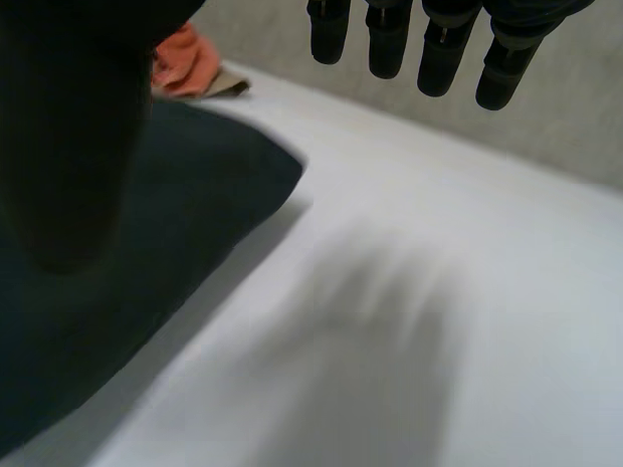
<question>Identify the one closer to the camera: the spot at pixel (323, 107) or the spot at pixel (308, 448).
[1] the spot at pixel (308, 448)
[2] the spot at pixel (323, 107)</question>
<answer>[1] the spot at pixel (308, 448)</answer>
<question>Could you estimate how far the spot at pixel (286, 43) is from the camera?
[1] 16.8 inches
[2] 84.3 inches
[3] 28.7 inches
[4] 49.2 inches</question>
<answer>[3] 28.7 inches</answer>
<question>Check whether the distance from the camera to the spot at pixel (30, 445) is below 3 inches.
[1] No
[2] Yes</question>
<answer>[1] No</answer>
